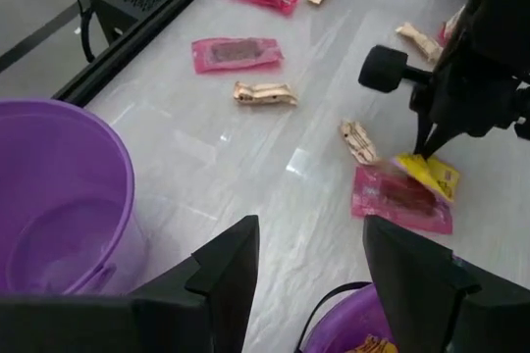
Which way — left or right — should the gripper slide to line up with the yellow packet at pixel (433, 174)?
right
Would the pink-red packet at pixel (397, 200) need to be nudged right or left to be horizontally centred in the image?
left
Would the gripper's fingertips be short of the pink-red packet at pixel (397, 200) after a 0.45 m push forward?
no
